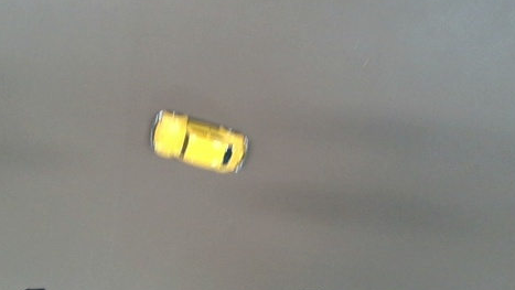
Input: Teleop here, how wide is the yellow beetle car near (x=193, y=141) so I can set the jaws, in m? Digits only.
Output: 0.052
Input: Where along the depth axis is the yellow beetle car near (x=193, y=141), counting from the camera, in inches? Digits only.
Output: 18.6
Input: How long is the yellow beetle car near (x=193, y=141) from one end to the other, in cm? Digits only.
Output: 11.2
